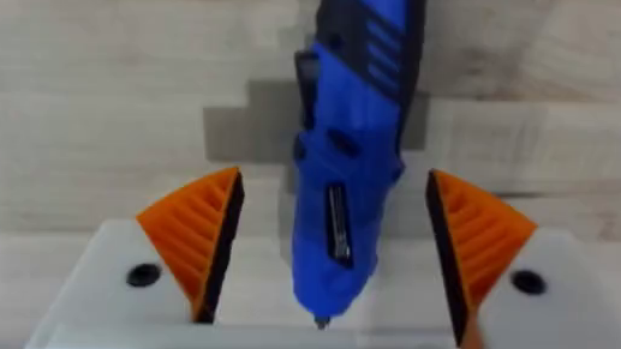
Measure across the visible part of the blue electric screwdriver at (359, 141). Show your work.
Actual span ≈ 4.7 cm
Endpoints: (298, 135), (398, 145)
Span in the image = √((398 − 298)² + (145 − 135)²) = 100 px
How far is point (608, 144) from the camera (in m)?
0.244
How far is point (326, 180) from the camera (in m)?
0.205
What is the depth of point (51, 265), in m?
0.277
